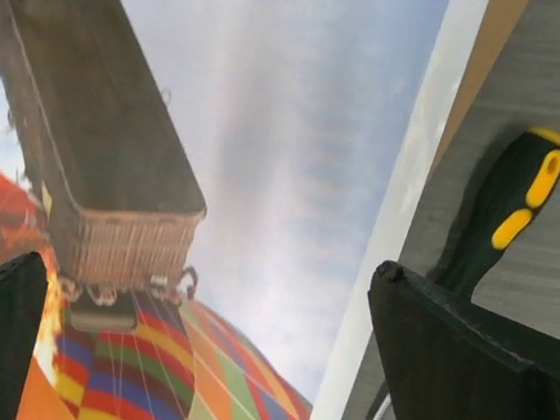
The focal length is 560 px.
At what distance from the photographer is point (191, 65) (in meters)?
0.286

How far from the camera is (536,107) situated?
1.006 ft

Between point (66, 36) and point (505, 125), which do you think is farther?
point (505, 125)

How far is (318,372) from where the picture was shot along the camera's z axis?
0.318 meters

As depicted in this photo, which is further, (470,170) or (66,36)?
(470,170)

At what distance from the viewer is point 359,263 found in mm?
304

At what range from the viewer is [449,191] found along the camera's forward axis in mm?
314

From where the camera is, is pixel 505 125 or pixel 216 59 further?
pixel 505 125

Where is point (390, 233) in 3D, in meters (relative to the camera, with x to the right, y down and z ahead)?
(0.057, 0.012, 0.300)

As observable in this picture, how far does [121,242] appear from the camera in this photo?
30.9cm

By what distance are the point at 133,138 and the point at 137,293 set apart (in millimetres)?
89

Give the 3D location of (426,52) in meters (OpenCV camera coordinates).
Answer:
(0.071, -0.077, 0.281)

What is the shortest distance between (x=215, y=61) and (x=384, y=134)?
9.4 cm

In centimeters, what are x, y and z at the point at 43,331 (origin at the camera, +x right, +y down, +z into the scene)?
(-14.4, 7.4, 32.4)

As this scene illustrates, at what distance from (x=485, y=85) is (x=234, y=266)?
16.5cm

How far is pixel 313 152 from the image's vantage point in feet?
0.962

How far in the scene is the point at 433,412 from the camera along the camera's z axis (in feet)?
0.364

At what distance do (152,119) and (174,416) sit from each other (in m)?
0.176

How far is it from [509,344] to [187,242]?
0.760 feet

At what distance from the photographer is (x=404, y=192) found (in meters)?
0.295
